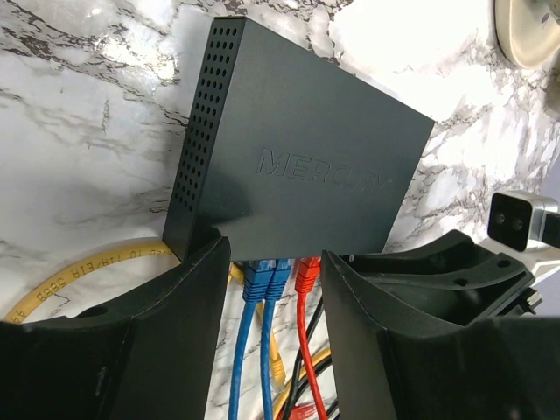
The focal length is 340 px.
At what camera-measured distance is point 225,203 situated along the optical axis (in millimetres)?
147

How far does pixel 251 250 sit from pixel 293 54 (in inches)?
3.53

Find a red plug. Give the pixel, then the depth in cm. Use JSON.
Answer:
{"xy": [305, 274], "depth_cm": 22.8}

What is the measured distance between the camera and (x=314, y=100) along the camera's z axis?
15.4 cm

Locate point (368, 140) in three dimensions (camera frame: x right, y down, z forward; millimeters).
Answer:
(48, -41, 190)

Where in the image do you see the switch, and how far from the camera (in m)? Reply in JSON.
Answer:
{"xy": [297, 165], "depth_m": 0.164}

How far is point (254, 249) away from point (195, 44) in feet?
0.309

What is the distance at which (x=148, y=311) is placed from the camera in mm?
82

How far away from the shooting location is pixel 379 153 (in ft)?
0.662

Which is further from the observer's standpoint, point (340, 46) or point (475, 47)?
point (475, 47)

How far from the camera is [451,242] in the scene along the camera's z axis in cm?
27.5

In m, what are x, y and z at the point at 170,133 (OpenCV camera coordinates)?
(-0.048, -0.034, 0.145)

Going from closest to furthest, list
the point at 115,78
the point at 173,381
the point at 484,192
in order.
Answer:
the point at 173,381 → the point at 115,78 → the point at 484,192

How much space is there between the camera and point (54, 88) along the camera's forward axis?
0.114 metres

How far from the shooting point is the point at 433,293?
0.230m

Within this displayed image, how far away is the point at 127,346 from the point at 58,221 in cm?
9.0

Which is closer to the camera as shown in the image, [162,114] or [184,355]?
[184,355]

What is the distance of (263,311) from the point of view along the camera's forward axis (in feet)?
0.699

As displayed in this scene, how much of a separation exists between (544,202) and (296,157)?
20.5cm
